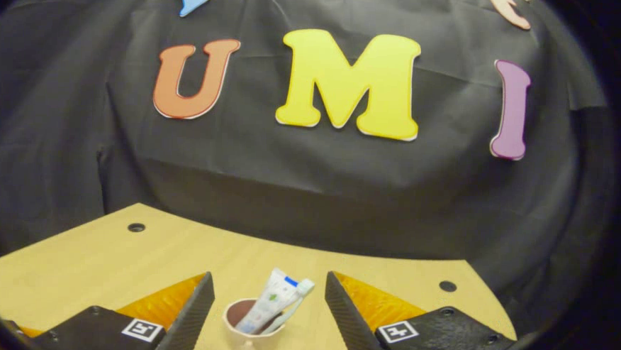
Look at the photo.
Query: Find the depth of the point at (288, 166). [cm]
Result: ~59.8cm
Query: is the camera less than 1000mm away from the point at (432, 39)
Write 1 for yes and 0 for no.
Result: 1
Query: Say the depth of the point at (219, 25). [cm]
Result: ~58.1cm
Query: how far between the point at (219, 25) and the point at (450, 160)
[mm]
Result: ~846mm
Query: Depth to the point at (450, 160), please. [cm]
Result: ~49.5cm
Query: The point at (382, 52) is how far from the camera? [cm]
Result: ~49.8cm
